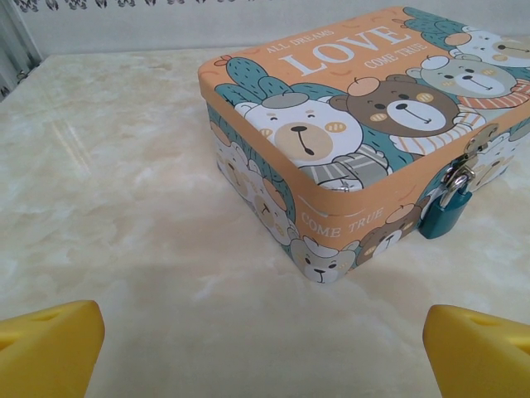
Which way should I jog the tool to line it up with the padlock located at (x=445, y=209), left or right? right
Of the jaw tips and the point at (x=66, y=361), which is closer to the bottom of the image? the point at (x=66, y=361)
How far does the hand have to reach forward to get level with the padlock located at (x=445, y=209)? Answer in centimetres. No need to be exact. 8
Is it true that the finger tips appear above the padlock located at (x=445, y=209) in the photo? no
